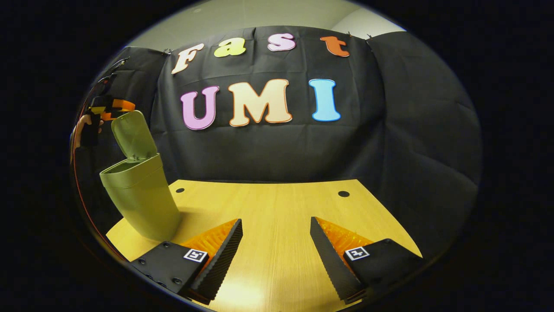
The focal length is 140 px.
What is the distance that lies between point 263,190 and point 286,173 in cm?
23.8

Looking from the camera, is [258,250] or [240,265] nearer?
[240,265]

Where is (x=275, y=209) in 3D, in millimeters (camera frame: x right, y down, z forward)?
(6, 160, 499)

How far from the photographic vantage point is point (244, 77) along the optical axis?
0.693 m

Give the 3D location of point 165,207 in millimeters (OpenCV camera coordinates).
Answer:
(-323, 126, 317)

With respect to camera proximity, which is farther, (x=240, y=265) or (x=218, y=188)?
(x=218, y=188)

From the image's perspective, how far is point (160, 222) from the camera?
0.271m

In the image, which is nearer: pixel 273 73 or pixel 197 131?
pixel 273 73

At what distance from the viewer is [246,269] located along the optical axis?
0.246 metres

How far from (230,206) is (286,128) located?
53.4 centimetres

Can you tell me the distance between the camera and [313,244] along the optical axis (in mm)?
320

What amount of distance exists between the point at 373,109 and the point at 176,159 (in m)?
1.419

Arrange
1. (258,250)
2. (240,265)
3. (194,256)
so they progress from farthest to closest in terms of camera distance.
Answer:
(258,250) → (240,265) → (194,256)

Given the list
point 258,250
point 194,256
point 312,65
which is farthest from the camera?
point 312,65

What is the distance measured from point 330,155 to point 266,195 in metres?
0.450

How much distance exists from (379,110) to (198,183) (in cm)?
124.4

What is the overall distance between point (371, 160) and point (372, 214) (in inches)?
20.38

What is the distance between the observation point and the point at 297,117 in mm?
730

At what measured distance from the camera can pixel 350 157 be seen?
30.32 inches

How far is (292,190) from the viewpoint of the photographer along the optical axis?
24.73 inches

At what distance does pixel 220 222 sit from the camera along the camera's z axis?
1.389 ft

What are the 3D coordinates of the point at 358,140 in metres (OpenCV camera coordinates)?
(0.518, -0.206, 0.742)

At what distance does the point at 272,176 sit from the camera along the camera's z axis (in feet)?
2.782
